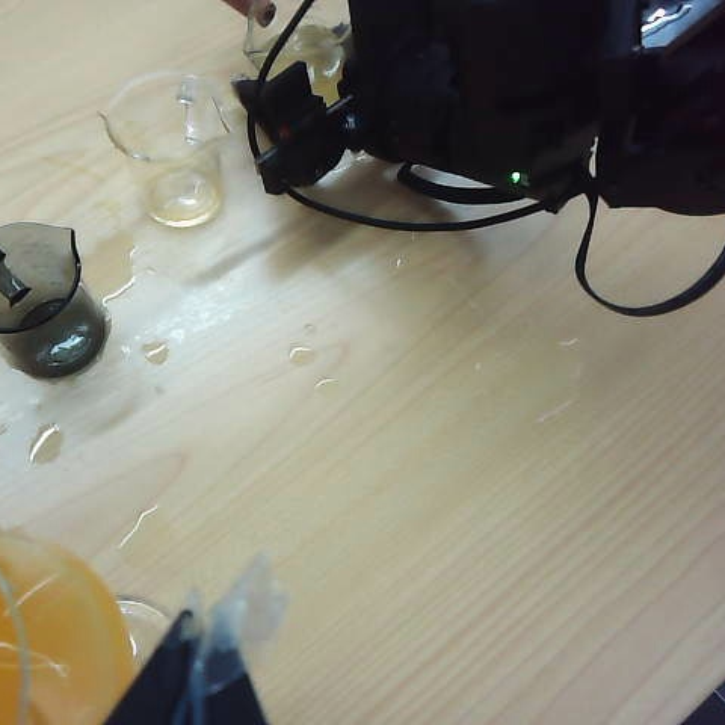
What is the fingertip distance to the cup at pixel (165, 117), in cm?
Estimated at 39.4 cm.
